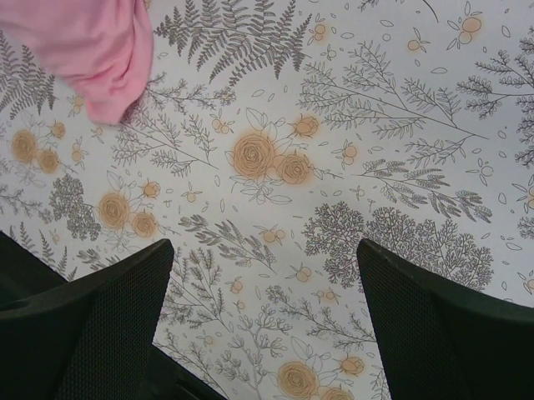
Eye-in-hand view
* **the pink cloth at (95, 43) separation from fingertips (inches):** 13
* **the floral cloth at (295, 129) forward offset from the fingertips along the approach axis (inches):** 6
* **the floral cloth at (295, 129) left/right of gripper:** right
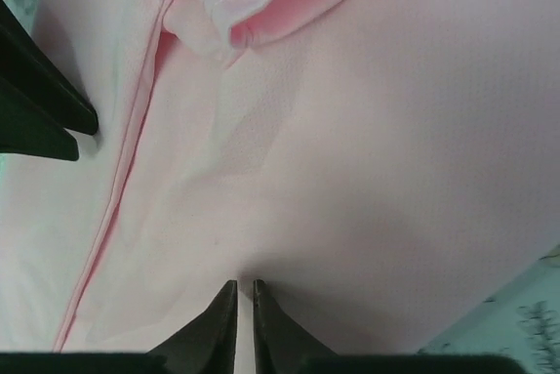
* **the pink cloth at (357, 156) left/right of gripper:** right
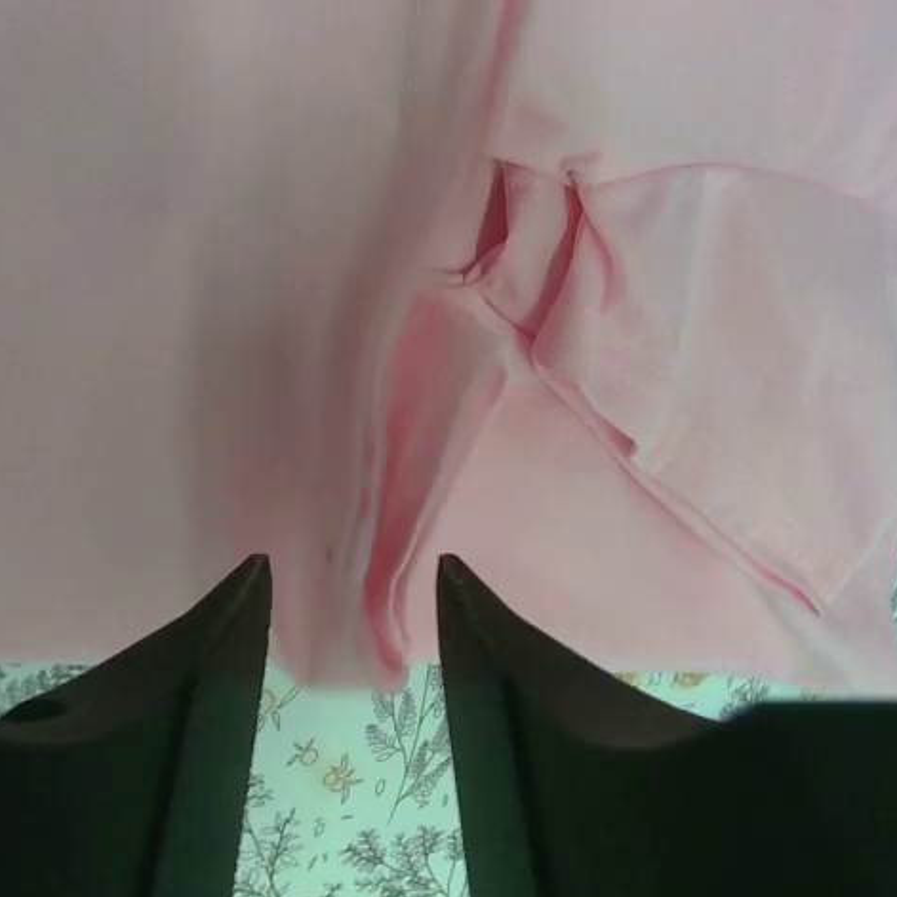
* **the pink cloth at (566, 294) left/right of gripper:** right
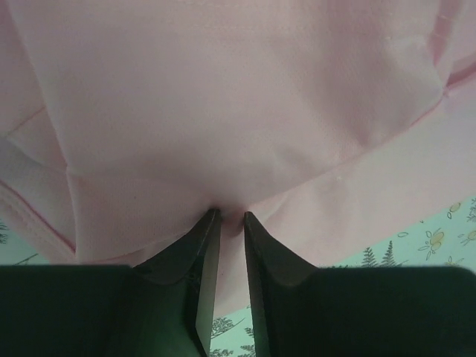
* **the pink cloth at (317, 115) left/right of gripper:** right
